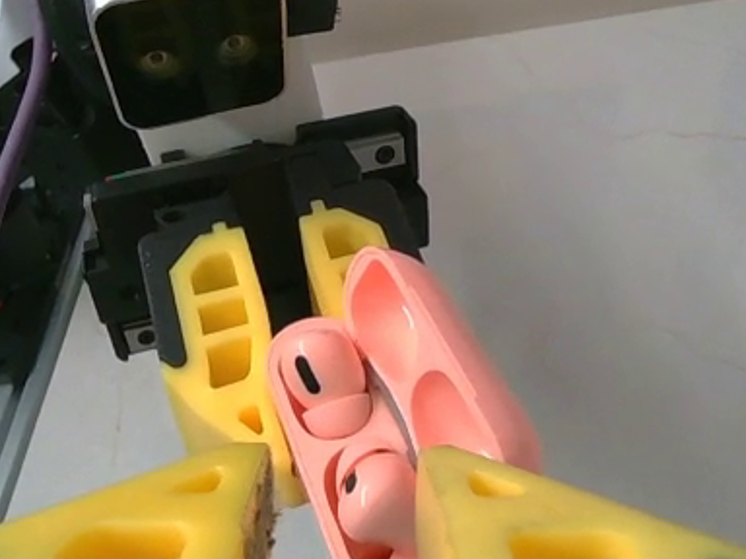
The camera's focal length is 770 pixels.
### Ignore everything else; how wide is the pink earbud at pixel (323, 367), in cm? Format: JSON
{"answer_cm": 1.4}

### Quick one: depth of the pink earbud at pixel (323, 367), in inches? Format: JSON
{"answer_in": 5.6}

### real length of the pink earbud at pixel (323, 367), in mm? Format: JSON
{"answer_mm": 20}

